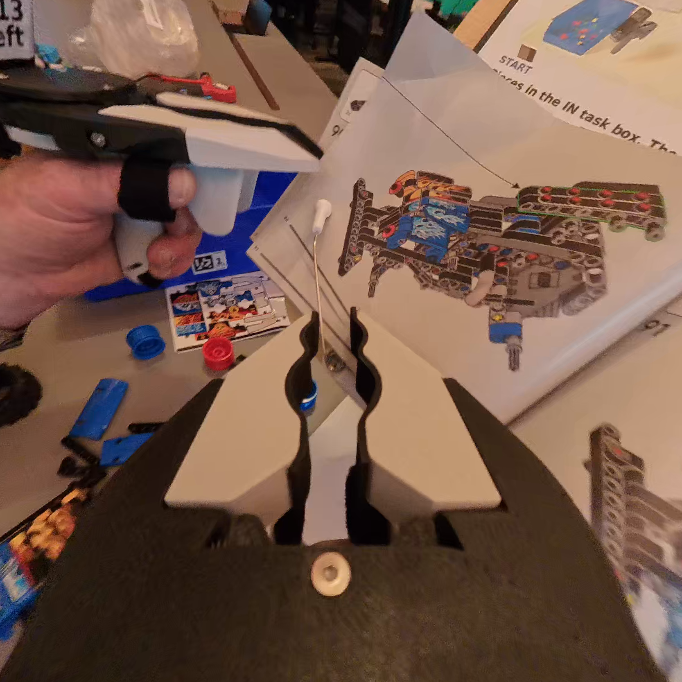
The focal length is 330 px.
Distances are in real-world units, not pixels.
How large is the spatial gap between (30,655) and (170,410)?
0.299 meters

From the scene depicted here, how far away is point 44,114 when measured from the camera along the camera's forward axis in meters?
0.141

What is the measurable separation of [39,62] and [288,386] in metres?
0.831

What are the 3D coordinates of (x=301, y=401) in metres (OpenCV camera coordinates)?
(-0.013, 0.020, 0.106)

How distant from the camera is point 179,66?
64.2 centimetres

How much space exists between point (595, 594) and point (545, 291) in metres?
0.098

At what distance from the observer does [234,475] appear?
0.219ft

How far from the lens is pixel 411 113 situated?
167mm

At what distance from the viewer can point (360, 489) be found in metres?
0.289

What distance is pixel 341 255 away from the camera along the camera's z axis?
0.583 ft

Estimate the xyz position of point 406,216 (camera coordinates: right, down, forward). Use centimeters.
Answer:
(3.1, -6.0, 16.2)

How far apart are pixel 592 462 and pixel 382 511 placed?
7.8cm

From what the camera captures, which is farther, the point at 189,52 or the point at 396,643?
the point at 189,52

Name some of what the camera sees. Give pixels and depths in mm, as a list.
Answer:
- table (48, 378): 310 mm

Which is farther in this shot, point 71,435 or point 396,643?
point 71,435

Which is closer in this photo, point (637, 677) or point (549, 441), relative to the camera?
point (637, 677)

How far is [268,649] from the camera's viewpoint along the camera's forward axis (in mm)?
41

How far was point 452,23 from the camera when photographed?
2022 mm
